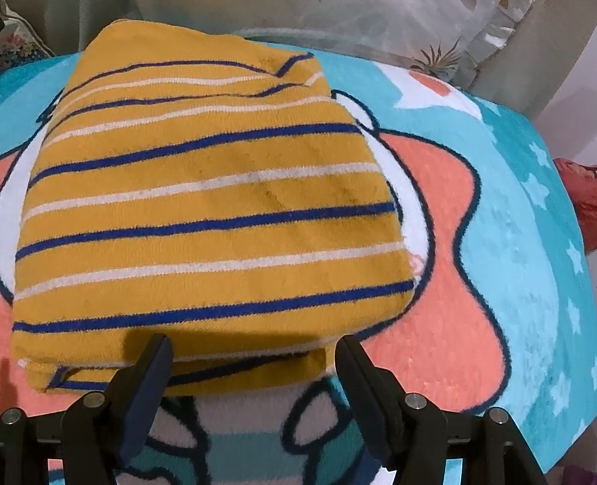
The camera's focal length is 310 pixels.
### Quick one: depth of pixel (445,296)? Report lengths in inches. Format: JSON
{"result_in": 8.2}

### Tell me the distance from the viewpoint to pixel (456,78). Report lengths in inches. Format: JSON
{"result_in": 14.7}

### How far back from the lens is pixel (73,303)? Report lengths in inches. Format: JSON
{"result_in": 4.3}

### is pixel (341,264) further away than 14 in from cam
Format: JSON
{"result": false}

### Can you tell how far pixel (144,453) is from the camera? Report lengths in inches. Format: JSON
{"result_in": 4.8}

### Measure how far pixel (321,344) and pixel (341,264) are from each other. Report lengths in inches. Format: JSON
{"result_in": 1.6}

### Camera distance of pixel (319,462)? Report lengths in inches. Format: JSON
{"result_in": 5.7}

